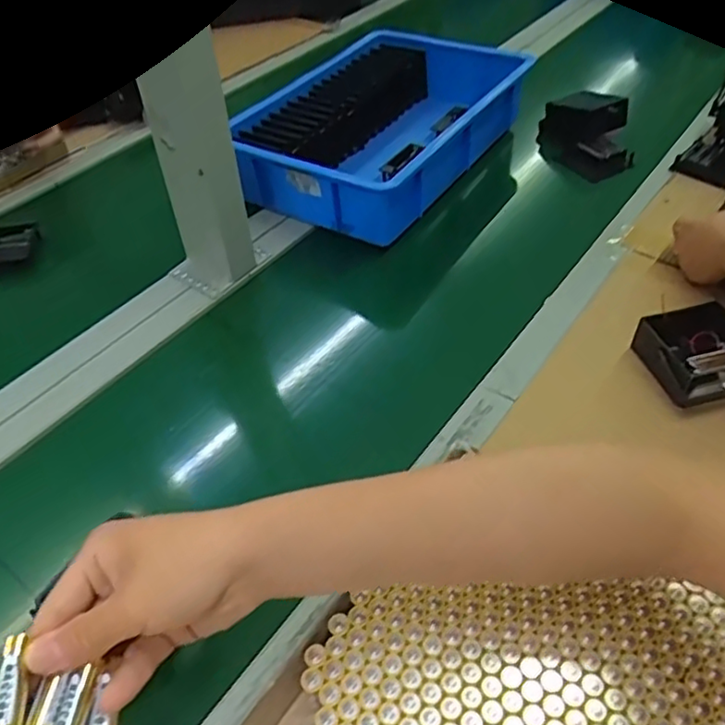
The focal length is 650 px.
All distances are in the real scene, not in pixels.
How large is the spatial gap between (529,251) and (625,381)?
0.20 metres

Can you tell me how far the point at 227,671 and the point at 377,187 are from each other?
512 millimetres

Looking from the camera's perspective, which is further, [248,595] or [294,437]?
[294,437]

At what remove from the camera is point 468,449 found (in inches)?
20.16

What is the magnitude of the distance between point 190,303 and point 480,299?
1.141 ft

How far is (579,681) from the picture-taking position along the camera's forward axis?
15.71 inches

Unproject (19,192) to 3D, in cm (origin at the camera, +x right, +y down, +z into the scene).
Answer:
(-48.5, -24.0, 92.6)

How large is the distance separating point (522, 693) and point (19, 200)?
0.89 metres

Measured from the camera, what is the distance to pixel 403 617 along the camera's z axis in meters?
0.43

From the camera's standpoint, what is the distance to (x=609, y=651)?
40.9 centimetres

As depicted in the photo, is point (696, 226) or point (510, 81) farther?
point (510, 81)

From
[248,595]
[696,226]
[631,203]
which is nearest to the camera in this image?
[248,595]

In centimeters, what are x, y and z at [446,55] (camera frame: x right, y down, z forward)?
(13.0, -47.6, 101.4)

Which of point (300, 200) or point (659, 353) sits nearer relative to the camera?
point (659, 353)

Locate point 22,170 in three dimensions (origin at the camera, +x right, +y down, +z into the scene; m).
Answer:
(-0.493, -0.278, 0.949)

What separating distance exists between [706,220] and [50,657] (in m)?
0.70

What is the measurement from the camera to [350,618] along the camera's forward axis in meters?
0.43

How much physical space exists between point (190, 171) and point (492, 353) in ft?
1.41

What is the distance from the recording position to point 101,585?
35.9cm

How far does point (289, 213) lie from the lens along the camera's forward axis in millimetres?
827

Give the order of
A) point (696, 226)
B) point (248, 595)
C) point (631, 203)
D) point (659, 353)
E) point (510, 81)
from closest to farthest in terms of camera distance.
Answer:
point (248, 595)
point (659, 353)
point (696, 226)
point (631, 203)
point (510, 81)

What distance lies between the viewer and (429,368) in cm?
91.1

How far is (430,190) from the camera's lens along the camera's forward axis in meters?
0.80
